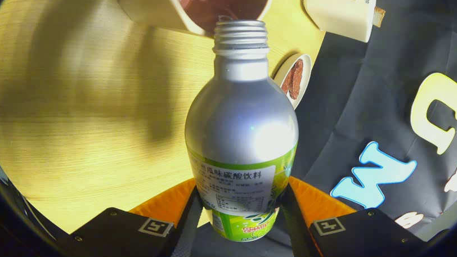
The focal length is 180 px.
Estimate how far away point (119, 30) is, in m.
0.140
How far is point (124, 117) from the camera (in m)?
0.181
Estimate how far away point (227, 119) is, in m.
0.080
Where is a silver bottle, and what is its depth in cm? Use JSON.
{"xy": [241, 122], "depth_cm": 7.9}
